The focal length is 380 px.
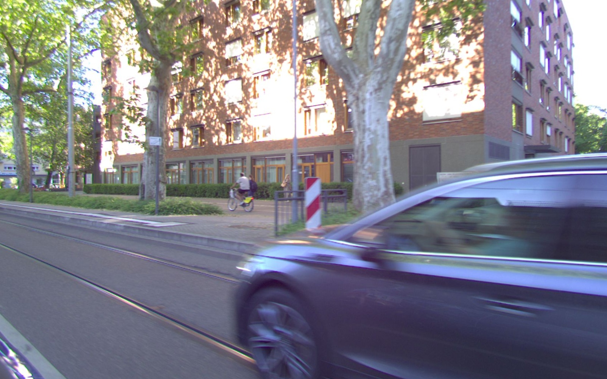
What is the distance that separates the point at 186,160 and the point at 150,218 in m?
21.5

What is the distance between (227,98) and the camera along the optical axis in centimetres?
2984

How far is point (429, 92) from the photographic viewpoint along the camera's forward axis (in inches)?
750

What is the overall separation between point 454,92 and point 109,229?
15939 millimetres

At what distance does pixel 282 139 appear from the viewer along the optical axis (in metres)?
26.1

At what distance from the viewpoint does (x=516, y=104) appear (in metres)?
23.6

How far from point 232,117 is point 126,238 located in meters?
20.9

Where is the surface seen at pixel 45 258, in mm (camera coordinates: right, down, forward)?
(-5323, 1391, 8053)

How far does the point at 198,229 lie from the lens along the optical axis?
31.0 feet

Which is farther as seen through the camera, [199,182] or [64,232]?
[199,182]

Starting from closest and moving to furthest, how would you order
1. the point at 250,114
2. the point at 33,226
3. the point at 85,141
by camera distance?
the point at 33,226
the point at 250,114
the point at 85,141

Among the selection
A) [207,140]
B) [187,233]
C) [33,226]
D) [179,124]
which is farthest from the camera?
[179,124]

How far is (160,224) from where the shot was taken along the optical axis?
11.2m

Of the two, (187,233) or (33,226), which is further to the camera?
(33,226)

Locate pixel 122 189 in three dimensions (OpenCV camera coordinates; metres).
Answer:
(-17.90, -0.01, 37.91)

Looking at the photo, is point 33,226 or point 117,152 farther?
point 117,152

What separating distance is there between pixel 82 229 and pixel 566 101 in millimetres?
50399

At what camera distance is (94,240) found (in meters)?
10.3

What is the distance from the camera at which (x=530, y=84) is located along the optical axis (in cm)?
2655

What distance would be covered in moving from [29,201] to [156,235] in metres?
20.8

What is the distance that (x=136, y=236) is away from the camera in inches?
385

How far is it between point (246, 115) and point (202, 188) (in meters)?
6.45

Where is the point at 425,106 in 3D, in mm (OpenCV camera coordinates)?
(6300, -4201, 19194)
